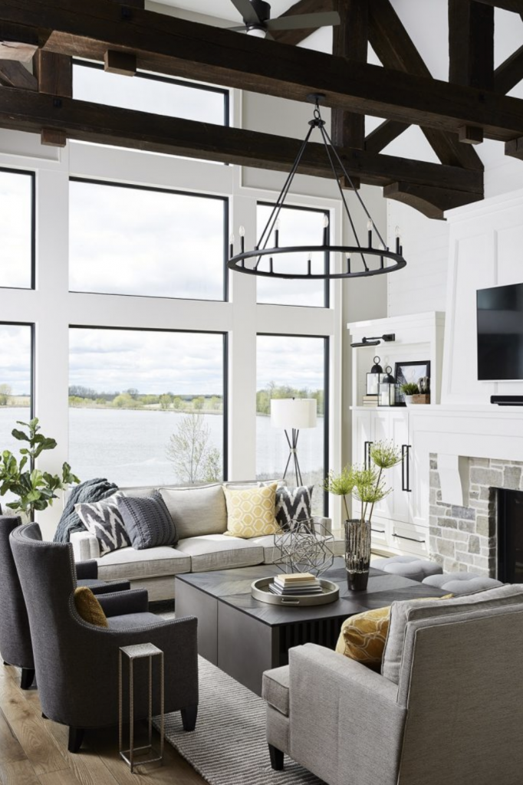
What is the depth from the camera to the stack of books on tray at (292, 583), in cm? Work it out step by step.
Edges: (269, 586), (320, 583)
Real size across the view ≈ 28.4 cm
Size in pixels = √((320 − 269)² + (586 − 583)²) = 51 px
Focal length ≈ 780 px
Depth = focal length × real size / size in pixels = 780 × 28.4 / 51 = 434.4 cm
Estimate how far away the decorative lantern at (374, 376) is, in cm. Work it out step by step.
Edges: (378, 356), (369, 395)
Real size across the view ≈ 41.6 cm
Size in pixels = √((378 − 369)² + (395 − 356)²) = 40 px
Depth = focal length × real size / size in pixels = 780 × 41.6 / 40 = 811.2 cm
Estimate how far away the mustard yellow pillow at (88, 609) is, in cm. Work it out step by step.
Edges: (78, 587), (98, 627)
Real size across the view ≈ 20.2 cm
Size in pixels = √((98 − 78)² + (627 − 587)²) = 45 px
Depth = focal length × real size / size in pixels = 780 × 20.2 / 45 = 350.1 cm
